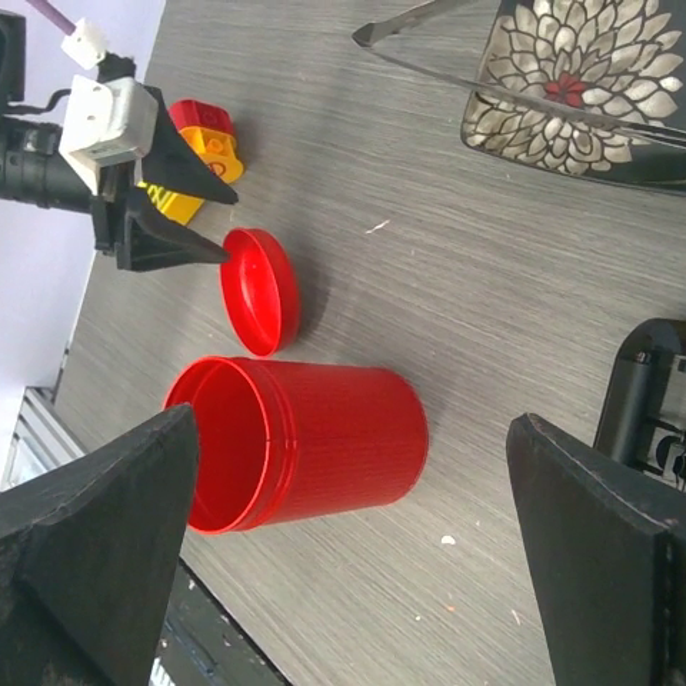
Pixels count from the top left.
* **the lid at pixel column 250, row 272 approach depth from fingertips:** 0.33 m.
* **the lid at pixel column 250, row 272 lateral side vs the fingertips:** Left.
